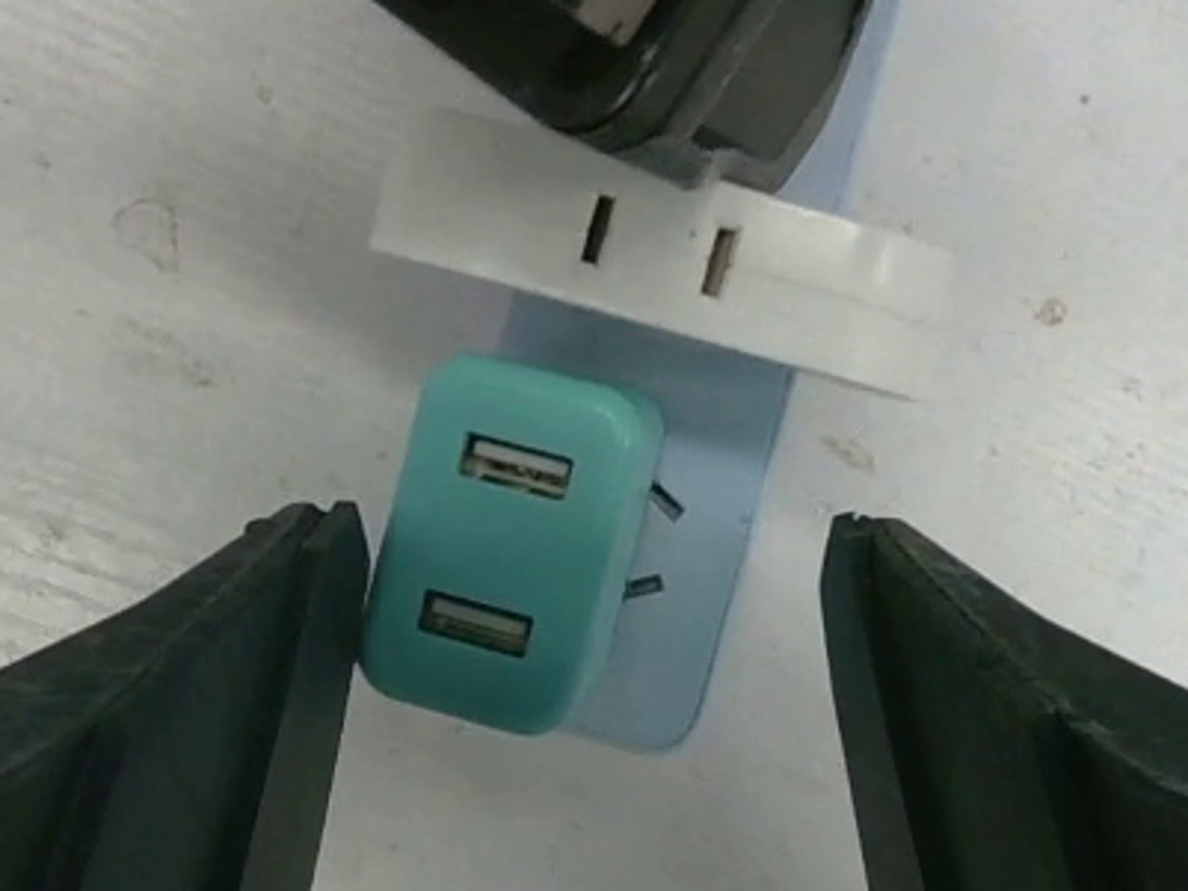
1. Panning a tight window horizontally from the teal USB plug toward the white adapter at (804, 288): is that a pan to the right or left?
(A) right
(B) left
A
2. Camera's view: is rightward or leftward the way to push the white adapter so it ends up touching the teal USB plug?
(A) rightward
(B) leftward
B
